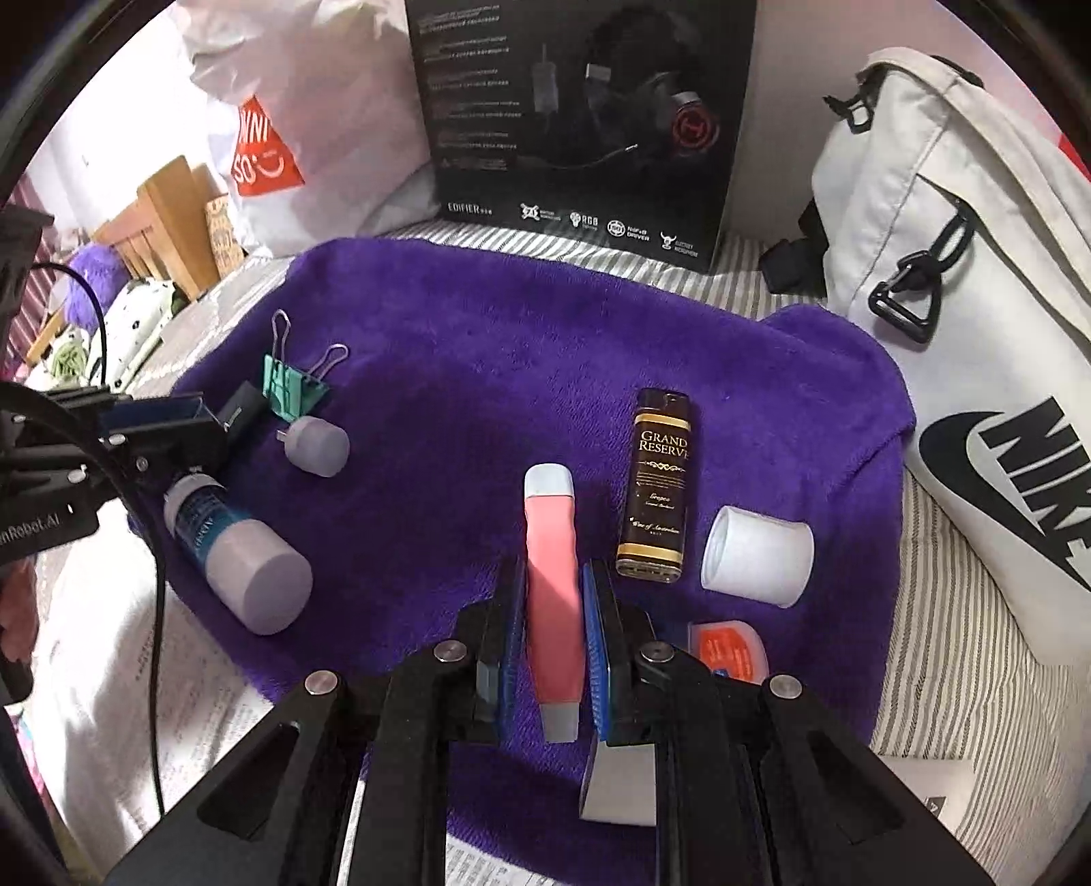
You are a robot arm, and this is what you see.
Give the pink tube's coordinates in the camera frame, in inches, with axes x right, y down, z forward. -> 0.0, 1.3, 4.5
